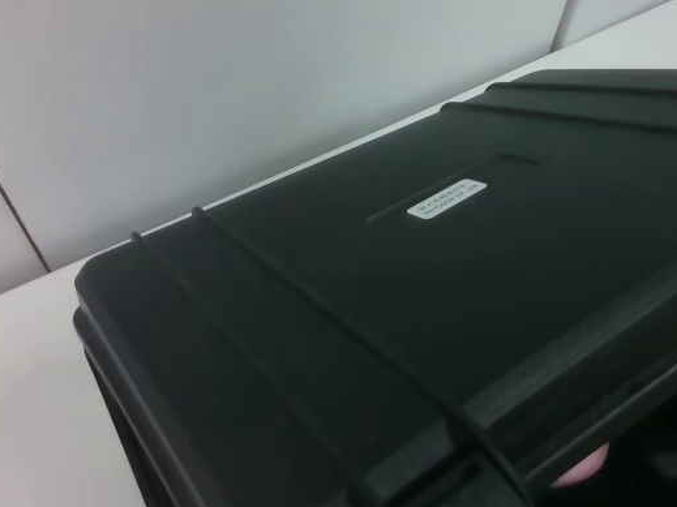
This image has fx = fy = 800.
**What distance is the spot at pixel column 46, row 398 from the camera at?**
0.427 meters.

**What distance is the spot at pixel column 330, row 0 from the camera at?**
0.454 meters.

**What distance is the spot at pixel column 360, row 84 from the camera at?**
0.516 meters.

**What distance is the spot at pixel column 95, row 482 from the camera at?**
0.398 meters.

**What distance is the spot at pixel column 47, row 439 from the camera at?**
0.413 meters.

